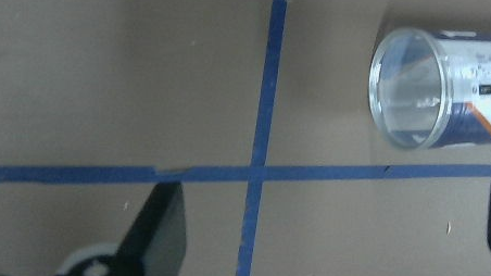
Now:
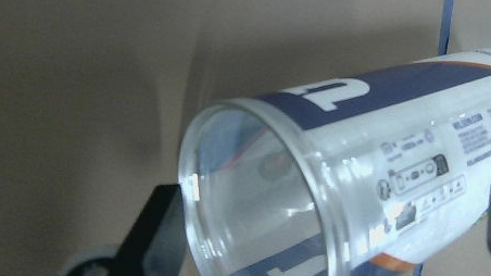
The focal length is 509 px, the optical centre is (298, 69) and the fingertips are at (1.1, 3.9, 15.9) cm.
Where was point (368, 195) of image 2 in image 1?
[465, 73]
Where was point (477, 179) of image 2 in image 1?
out of view
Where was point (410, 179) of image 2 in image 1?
[490, 74]
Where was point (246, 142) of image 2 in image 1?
[408, 56]
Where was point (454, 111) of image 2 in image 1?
out of view
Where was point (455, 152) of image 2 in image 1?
out of view
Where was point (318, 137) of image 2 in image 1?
[444, 43]
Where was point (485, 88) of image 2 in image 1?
out of view
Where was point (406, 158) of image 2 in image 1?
[490, 63]
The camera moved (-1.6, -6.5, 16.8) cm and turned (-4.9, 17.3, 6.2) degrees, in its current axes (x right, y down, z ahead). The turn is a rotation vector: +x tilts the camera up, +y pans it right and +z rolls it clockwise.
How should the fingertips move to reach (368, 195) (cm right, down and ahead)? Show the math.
Match in image 1: (465, 73)
Lens distortion: small
Without the rotation = (465, 73) rotated by (4.9, -17.3, -6.2) degrees = (303, 21)
Parallax in y = 21 − 195 = -174 px
Pixels from centre = 21 − 69 = -48 px
Depth = (focal length × move down − pixels from centre × move ahead) / parallax = (509 × (-6.5) − (-48) × 16.8) / (-174) = (-3308.5 − (-806.4)) / (-174) = -2502.1 / (-174) = 14.4 cm
Right of the camera = (x − centre x) × depth / focal length = (368 − 298) × 14.4 / 509 = 2.0 cm
Down from the camera = (y − centre y) × depth / focal length = (195 − 69) × 14.4 / 509 = 3.6 cm
From the fingertips = (right, down, depth) − fingertips = (2.0, 3.6, 14.4) − (1.1, 3.9, 15.9) = (0.9, -0.3, -1.5) cm
Would the fingertips close on that exact spot? yes
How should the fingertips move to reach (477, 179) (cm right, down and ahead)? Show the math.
Match in image 1: out of view, so can't triangulate
Depth by eye ≈ 17.9 cm
Right of the camera = (x − centre x) × depth / focal length = (477 − 298) × 17.9 / 509 = 6.3 cm
Down from the camera = (y − centre y) × depth / focal length = (179 − 69) × 17.9 / 509 = 3.9 cm
From the fingertips = (right, down, depth) − fingertips = (6.3, 3.9, 17.9) − (1.1, 3.9, 15.9) = (5.2, 0.0, 2.0) cm
Would the fingertips close on that exact spot? no
